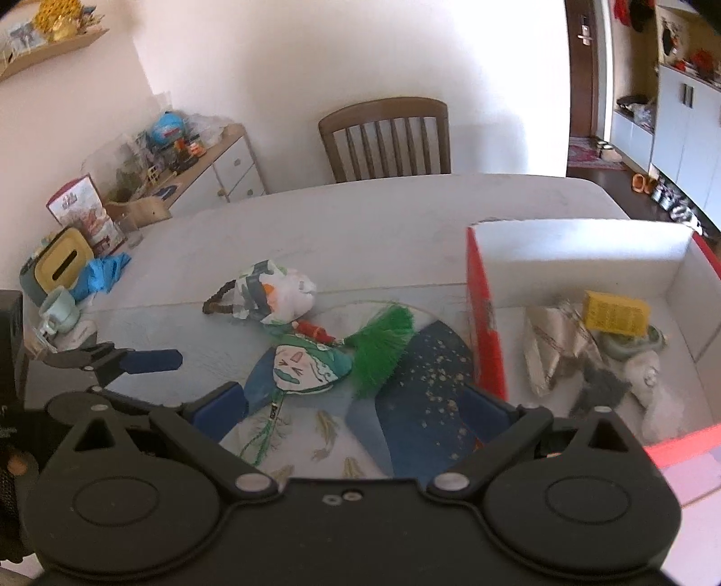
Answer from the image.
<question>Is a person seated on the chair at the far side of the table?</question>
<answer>No, the chair is unoccupied.</answer>
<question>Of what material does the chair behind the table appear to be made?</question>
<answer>Brown wood</answer>
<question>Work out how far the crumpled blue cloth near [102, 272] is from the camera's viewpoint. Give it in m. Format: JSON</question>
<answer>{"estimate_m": 0.58}</answer>
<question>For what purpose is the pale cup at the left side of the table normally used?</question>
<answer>Holding beverages for drinking</answer>
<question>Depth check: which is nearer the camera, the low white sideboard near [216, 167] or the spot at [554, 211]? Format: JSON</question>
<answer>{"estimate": "spot at [554, 211]"}</answer>
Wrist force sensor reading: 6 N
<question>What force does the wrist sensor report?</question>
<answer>6 N</answer>
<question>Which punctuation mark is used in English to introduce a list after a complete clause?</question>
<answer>A colon</answer>
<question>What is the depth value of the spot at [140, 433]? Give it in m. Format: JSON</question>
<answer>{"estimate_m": 0.07}</answer>
